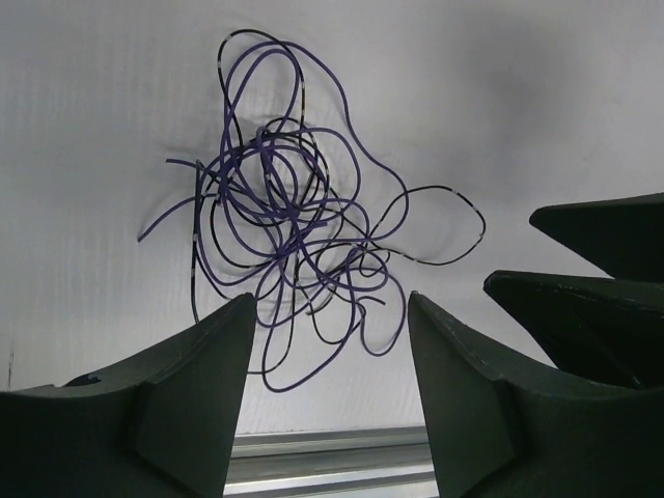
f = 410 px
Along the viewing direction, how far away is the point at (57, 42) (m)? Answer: approx. 0.173 m
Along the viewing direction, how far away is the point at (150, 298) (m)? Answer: approx. 0.222 m
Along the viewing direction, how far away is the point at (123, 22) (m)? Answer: approx. 0.178 m
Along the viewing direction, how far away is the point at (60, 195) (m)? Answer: approx. 0.192 m
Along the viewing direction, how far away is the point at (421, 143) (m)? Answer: approx. 0.242 m
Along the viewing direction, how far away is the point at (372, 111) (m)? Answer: approx. 0.226 m
